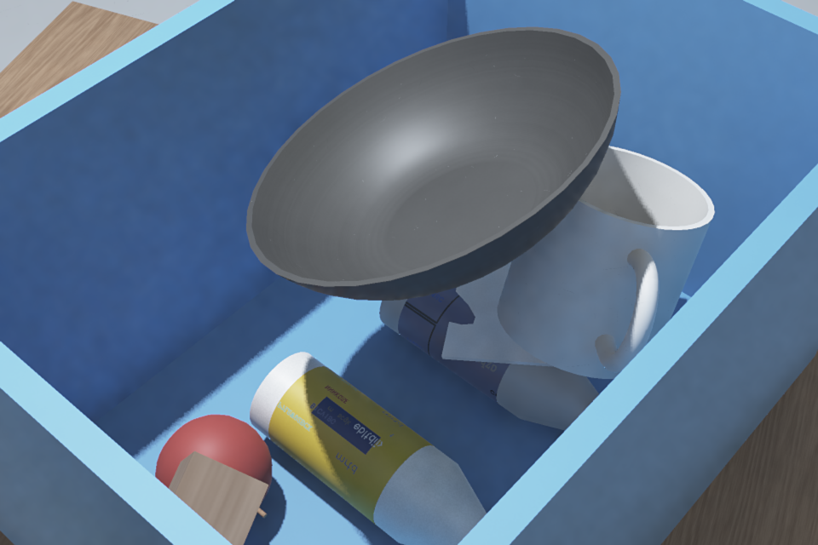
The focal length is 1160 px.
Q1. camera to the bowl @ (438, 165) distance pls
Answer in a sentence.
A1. The distance from the camera to the bowl @ (438, 165) is 60.0 cm.

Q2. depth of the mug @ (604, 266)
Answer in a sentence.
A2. From the lens, the mug @ (604, 266) is about 54.7 cm away.

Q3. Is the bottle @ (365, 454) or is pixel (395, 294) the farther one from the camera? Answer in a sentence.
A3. When the bottle @ (365, 454) and pixel (395, 294) are compared by camera distance, the farther is the bottle @ (365, 454).

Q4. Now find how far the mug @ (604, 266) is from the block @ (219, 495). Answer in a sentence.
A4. The 3D distance between the block @ (219, 495) and the mug @ (604, 266) comes to 21.0 cm.

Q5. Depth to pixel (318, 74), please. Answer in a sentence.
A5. The estimated depth of pixel (318, 74) from the camera is 66.6 cm.

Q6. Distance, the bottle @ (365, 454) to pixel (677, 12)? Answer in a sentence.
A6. The distance from the bottle @ (365, 454) to pixel (677, 12) is 28.4 cm.

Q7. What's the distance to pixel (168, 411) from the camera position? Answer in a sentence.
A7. The estimated depth of pixel (168, 411) from the camera is 67.8 cm.

